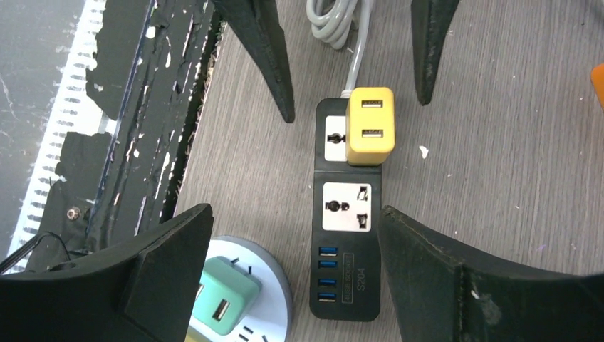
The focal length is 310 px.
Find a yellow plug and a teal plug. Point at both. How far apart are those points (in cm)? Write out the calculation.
Yellow plug: pixel (370, 110), depth ≈ 17.9 cm
Teal plug: pixel (229, 288), depth ≈ 17.6 cm
Offset across the image ≈ 13.1 cm
Depth offset = 17.9 − 17.6 = 0.3 cm
Total distance = √(offset across the image² + depth offset²) = √(13.1² + 0.3²) = 13.1 cm
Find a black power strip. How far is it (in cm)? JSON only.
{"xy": [347, 199], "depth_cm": 21.8}
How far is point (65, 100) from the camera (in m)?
0.277
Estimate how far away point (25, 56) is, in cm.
28.6
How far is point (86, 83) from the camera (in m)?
0.277
